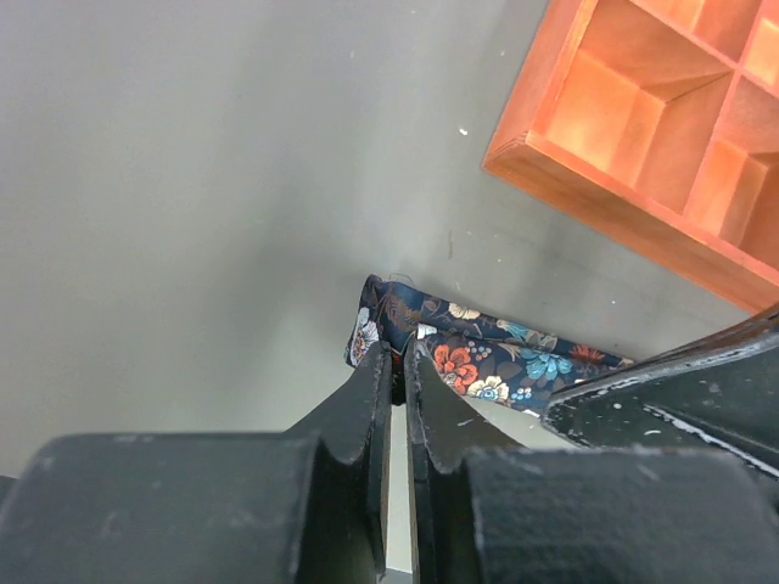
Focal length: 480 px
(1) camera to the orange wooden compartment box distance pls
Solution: About 27.3 cm from the camera.
